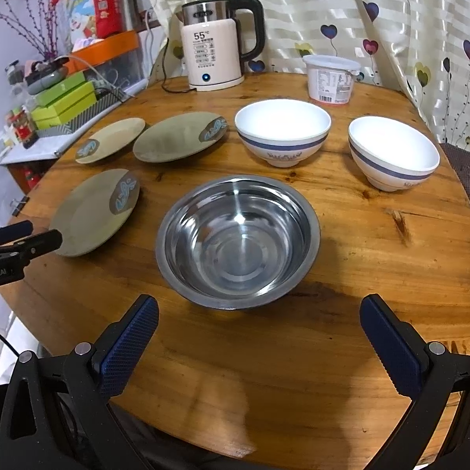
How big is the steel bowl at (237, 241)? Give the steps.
Physical span ≈ 12.8 cm
Edges: (157, 262), (318, 223)
Span in the image = √((318 − 157)² + (262 − 223)²) = 166 px
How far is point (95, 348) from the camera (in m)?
0.061
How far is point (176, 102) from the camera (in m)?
0.474
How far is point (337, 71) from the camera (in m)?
0.357
